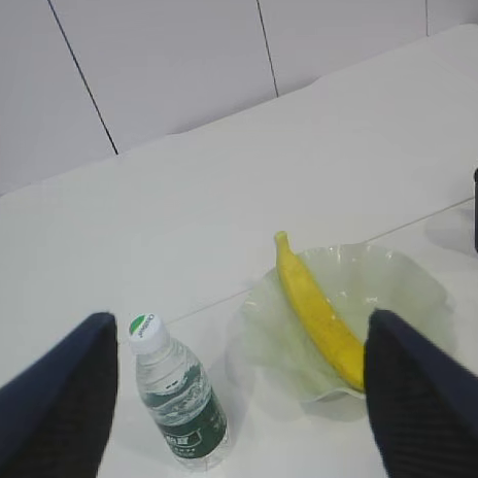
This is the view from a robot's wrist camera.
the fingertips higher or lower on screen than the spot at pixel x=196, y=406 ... higher
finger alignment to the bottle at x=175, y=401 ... 0.05 metres left / 0.23 metres down
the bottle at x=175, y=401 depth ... 0.43 metres
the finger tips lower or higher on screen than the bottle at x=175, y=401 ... higher
